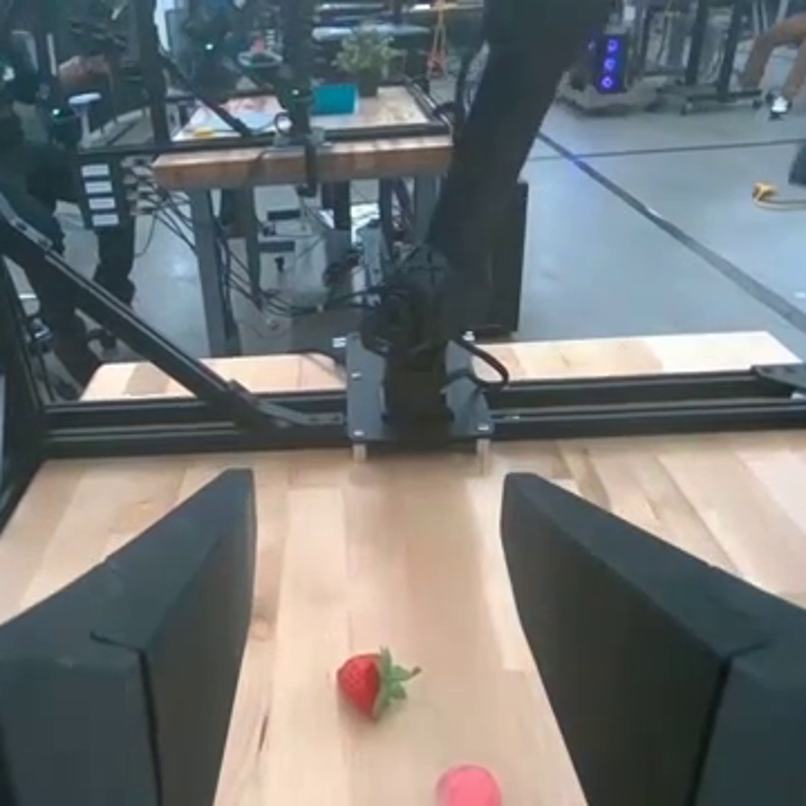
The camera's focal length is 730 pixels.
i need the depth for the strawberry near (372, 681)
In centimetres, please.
Around 41.3 centimeters

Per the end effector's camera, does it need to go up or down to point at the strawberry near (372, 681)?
Down

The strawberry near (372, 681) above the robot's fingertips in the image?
No

